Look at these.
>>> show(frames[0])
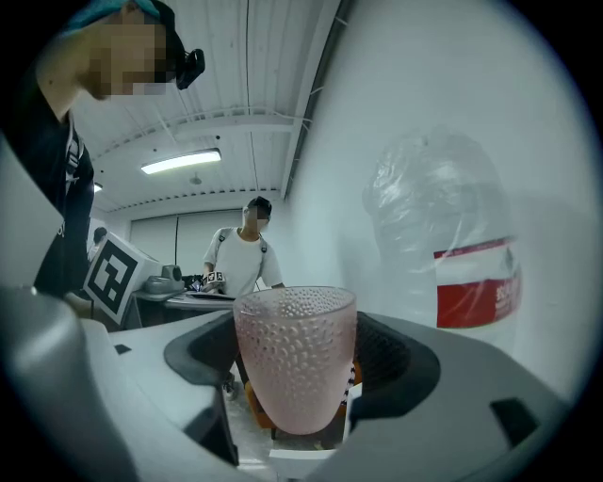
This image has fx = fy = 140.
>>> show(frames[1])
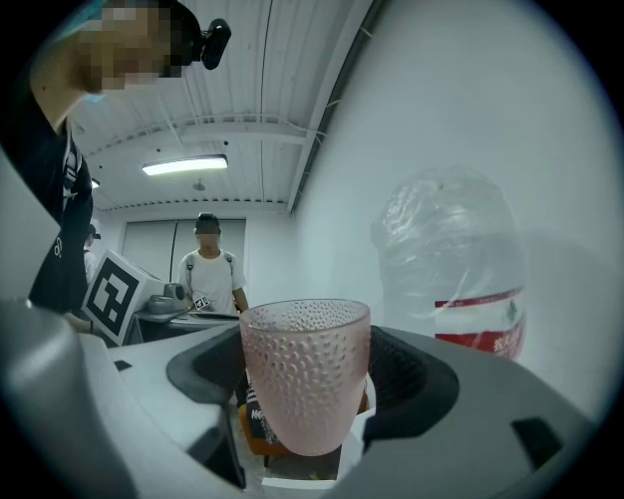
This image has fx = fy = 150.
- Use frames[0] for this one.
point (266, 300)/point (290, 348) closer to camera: Point (290, 348).
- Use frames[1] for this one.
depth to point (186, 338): 2.0 inches.
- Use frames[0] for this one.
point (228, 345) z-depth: 2.5 inches.
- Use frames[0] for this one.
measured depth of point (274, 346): 2.1 inches.
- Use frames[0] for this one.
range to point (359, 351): 2.7 inches.
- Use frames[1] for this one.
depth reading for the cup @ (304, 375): 2.2 inches.
